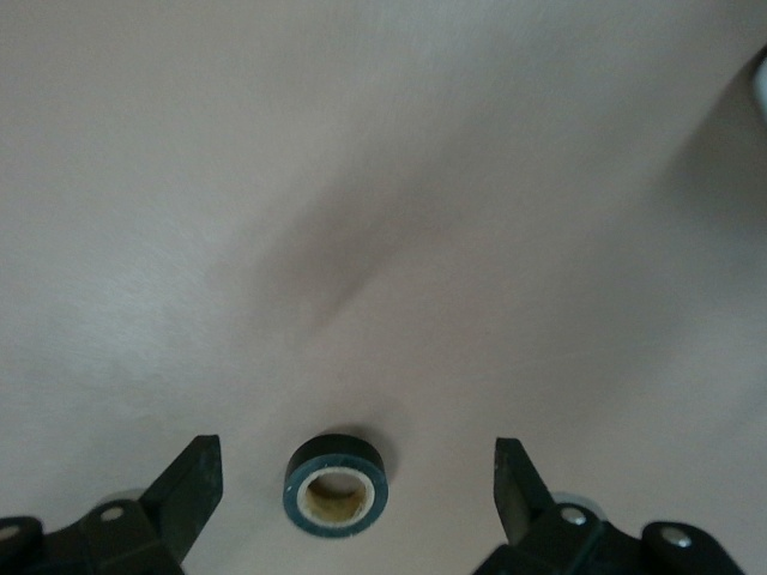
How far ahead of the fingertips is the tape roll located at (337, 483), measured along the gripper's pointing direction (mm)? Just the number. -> 79
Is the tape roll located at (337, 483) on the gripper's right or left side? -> left
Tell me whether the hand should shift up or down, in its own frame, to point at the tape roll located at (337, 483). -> down
